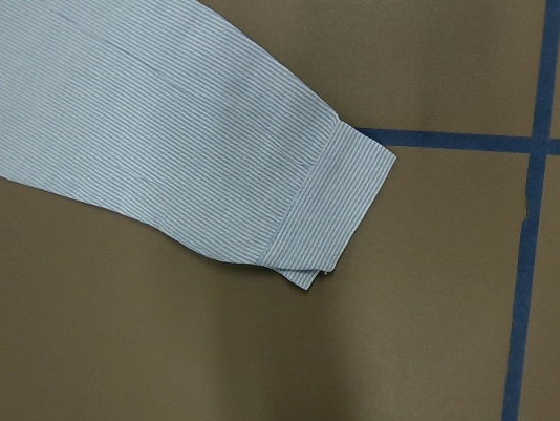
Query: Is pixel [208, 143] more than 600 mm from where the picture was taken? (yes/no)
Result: No.
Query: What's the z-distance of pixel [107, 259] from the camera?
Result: ~340 mm.
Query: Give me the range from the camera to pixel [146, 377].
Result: ~341 mm.
